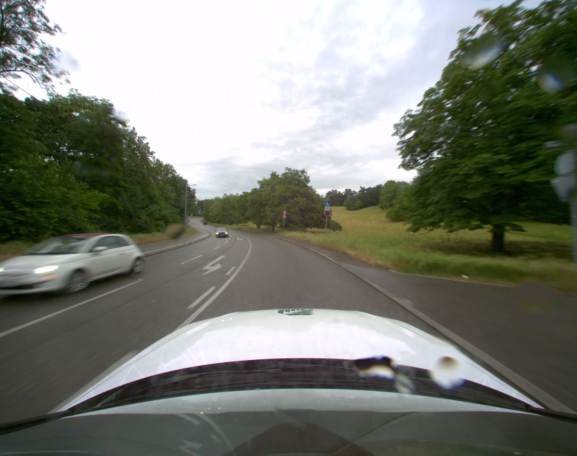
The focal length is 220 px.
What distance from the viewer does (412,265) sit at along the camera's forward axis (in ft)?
25.1

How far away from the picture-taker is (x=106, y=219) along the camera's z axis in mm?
21400

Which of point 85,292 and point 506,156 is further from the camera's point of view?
point 506,156

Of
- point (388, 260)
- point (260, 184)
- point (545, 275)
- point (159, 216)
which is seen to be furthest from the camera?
point (260, 184)

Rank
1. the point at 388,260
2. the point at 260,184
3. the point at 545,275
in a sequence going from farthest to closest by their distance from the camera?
the point at 260,184 > the point at 388,260 > the point at 545,275

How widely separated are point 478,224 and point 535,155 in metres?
3.81

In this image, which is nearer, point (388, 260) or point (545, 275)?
point (545, 275)

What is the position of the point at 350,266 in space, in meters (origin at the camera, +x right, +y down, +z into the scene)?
(2.12, 1.46, 7.93)

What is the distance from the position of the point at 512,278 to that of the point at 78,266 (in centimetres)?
1153

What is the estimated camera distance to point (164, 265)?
9267mm

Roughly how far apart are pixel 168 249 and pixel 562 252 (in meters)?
24.3

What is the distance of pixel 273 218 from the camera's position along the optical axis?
120 feet

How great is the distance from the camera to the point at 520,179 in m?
7.95

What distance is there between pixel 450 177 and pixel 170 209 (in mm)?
35800

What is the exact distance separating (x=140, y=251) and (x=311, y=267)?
6383 mm

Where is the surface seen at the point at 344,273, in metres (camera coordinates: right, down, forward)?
(1.69, 1.50, 7.02)

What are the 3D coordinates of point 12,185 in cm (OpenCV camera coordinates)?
(-1783, -258, 1372)

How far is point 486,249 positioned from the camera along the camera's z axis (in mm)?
12904

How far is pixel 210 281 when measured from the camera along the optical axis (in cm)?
636

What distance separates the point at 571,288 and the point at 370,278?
14.6 feet

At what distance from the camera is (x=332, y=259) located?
9.84m

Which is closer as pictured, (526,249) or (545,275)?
(545,275)

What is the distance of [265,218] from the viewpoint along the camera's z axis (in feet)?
146
